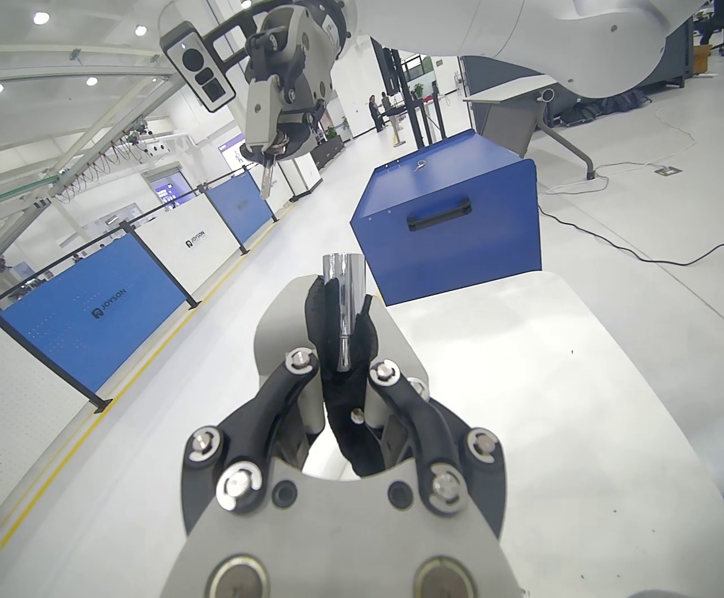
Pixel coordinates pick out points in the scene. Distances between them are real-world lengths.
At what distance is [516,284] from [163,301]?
136.23 inches

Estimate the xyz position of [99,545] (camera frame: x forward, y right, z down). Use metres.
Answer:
(1.154, -1.204, 1.171)

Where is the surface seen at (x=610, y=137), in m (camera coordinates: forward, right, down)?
(2.342, 2.498, -1.574)

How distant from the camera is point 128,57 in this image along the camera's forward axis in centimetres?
406.4

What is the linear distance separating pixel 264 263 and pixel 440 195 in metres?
3.247

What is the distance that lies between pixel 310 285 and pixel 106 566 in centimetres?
184.6

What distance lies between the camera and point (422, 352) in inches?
21.01

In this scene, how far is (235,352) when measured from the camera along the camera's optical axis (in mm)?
2037

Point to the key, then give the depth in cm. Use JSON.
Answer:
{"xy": [267, 179], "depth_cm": 21.2}

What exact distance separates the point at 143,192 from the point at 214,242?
10.028 feet

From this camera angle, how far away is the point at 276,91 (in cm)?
19.1

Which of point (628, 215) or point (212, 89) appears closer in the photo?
point (212, 89)

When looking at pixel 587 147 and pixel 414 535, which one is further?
pixel 587 147

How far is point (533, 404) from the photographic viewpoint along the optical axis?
0.372 m

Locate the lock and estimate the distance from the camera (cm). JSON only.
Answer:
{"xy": [345, 431], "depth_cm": 11.3}

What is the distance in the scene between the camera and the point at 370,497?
0.058 metres

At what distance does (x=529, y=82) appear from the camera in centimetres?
200.6

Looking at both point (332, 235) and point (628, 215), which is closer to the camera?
point (628, 215)

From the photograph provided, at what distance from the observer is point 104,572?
1.030m
